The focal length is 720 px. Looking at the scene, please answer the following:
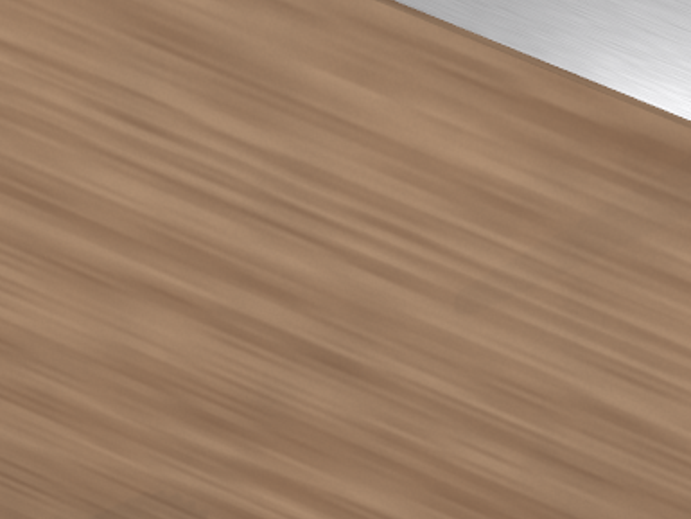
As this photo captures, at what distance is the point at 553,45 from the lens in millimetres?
1006

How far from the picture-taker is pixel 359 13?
0.17 metres

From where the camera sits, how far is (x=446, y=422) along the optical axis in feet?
0.60

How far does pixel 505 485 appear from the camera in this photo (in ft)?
0.61

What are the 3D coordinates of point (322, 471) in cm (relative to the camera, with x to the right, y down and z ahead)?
(-0.6, 5.6, 18.6)

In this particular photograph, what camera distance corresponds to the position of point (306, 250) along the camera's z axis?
7.06 inches

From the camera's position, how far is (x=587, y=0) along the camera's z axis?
3.281 feet

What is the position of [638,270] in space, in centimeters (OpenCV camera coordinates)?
(6.9, 0.3, 17.9)

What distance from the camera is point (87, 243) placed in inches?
7.09

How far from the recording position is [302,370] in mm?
183

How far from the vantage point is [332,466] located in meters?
0.19
